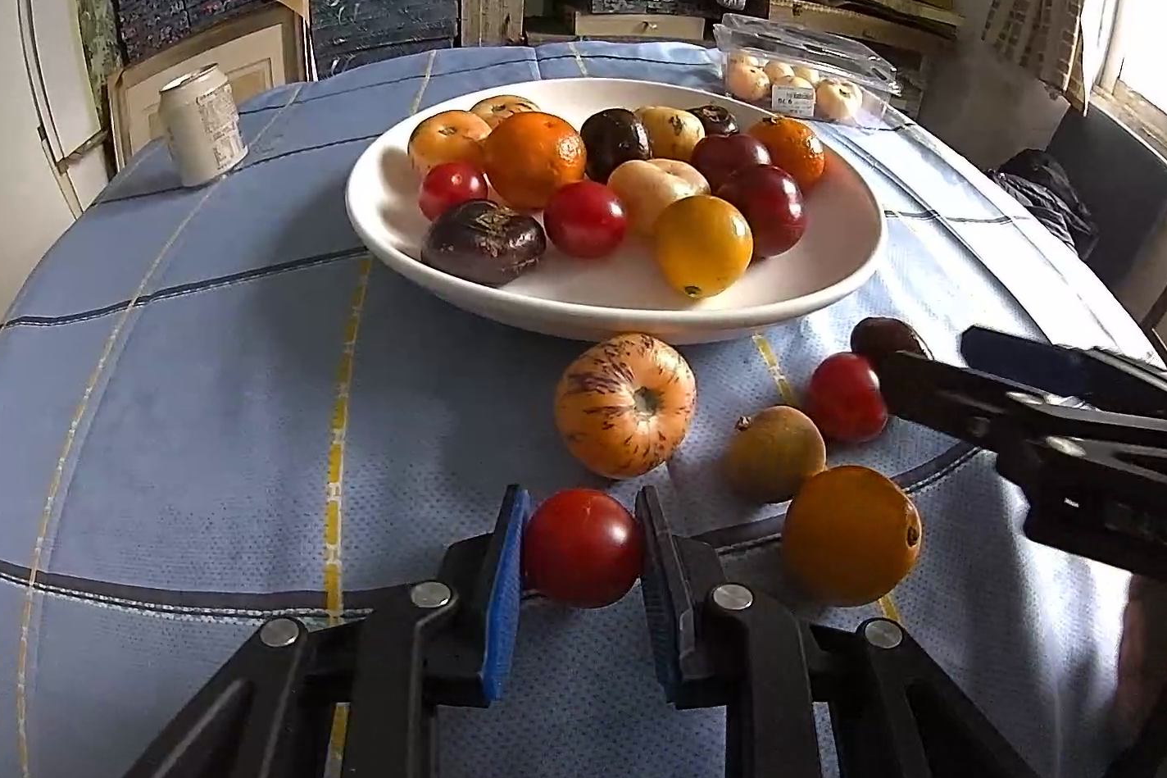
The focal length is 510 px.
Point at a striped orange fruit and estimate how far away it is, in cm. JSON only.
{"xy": [625, 406], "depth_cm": 12.9}
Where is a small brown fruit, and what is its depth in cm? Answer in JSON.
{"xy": [774, 453], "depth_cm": 13.1}
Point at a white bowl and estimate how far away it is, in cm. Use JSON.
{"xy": [611, 323], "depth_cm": 14.0}
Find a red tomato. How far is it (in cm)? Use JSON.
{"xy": [583, 546], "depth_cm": 10.1}
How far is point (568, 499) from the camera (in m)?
0.109
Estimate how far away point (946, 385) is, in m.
0.110
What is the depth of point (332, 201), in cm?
25.7
